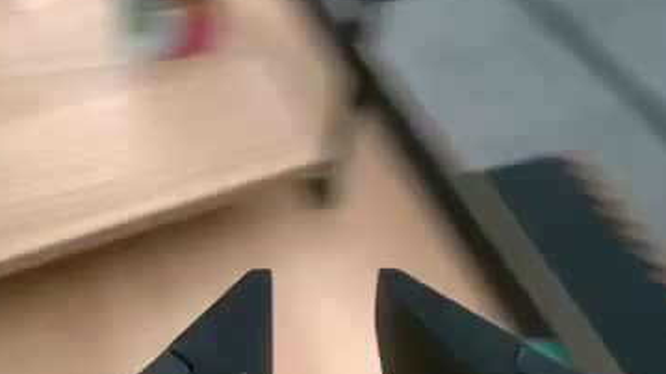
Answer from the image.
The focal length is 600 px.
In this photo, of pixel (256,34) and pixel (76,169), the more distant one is pixel (256,34).
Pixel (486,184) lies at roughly 37.8 cm from the camera.
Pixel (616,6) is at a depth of 182.1 cm.
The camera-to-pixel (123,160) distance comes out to 32.1 cm.
